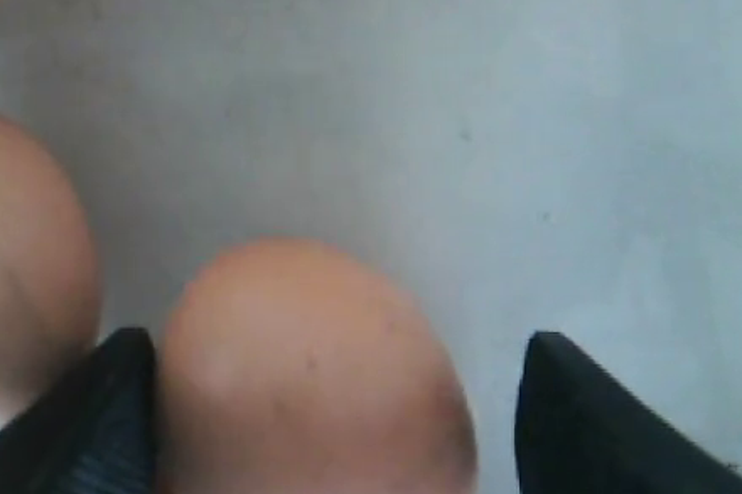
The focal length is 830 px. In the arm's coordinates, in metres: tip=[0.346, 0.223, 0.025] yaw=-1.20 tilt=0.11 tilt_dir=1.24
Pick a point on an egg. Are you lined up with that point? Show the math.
Egg: pixel (309, 424)
Spot straight below the gripper: (344, 387)
Offset right in the picture ≈ -0.002 m
Offset up in the picture ≈ 0.008 m (measured in the arm's xy plane; from this camera angle, the point appears below the landing spot)
Picture right, in the arm's axes = (cos(yaw), sin(yaw)) = (cos(-1.20), sin(-1.20)) = (0.362, -0.932)
Picture up, in the arm's axes = (-sin(yaw), cos(yaw)) = (0.932, 0.362)
Move = offset right · picture right + offset up · picture up = -0.002 · (0.362, -0.932) + 0.008 · (0.932, 0.362) = (0.007, 0.005) m
Target = tip + move = (0.346, 0.223) + (0.007, 0.005) = (0.353, 0.228) m
Length of the move = √(0.007² + 0.005²) = 0.009 m
Lined up (within 0.02 m)? 0.009 < 0.02, so yes
